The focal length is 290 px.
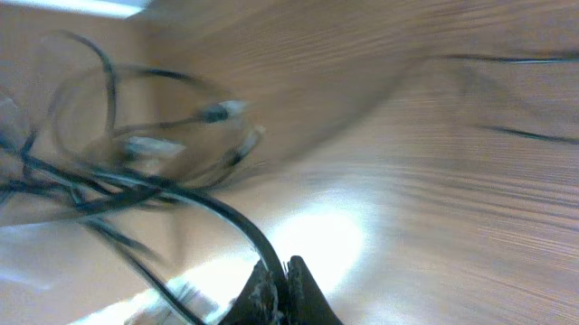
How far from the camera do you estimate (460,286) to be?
12.10 inches

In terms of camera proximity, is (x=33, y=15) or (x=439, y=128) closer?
(x=439, y=128)

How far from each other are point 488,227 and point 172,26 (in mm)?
733

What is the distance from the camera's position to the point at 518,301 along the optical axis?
271mm

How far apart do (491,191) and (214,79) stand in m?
0.504

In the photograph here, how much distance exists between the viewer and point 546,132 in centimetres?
23.7

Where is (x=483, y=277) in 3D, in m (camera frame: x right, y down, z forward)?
(0.195, 0.116, 0.289)

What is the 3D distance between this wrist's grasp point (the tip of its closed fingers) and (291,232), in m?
0.409

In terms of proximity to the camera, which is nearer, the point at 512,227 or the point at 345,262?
the point at 512,227

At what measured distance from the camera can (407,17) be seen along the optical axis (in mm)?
302

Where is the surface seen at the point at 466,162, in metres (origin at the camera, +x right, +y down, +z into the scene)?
(0.175, 0.000, 0.284)

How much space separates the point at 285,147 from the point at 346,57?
0.170 m

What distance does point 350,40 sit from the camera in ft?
1.164

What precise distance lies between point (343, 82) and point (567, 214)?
252mm

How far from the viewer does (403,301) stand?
0.359 meters

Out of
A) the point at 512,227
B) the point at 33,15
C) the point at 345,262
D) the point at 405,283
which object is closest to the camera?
the point at 512,227

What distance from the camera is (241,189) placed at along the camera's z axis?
576mm

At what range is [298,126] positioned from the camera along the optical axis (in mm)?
443

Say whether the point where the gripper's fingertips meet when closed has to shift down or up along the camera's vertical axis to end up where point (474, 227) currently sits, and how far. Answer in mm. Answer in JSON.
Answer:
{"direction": "down", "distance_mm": 31}

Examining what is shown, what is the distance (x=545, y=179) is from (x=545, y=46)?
107 millimetres

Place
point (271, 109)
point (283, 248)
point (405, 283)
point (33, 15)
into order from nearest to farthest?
point (405, 283)
point (271, 109)
point (283, 248)
point (33, 15)

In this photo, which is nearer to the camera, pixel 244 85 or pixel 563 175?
pixel 563 175

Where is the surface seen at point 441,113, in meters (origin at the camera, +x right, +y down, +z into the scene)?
(0.155, -0.049, 0.293)

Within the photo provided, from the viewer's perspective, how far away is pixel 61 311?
2.401 feet

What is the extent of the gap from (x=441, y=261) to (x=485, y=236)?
5.6cm

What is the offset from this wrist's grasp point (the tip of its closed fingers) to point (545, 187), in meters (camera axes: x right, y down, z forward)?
(0.217, -0.013, 0.148)

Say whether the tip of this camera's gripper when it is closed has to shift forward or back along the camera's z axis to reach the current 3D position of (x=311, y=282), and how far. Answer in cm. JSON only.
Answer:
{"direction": "back", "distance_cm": 2.2}
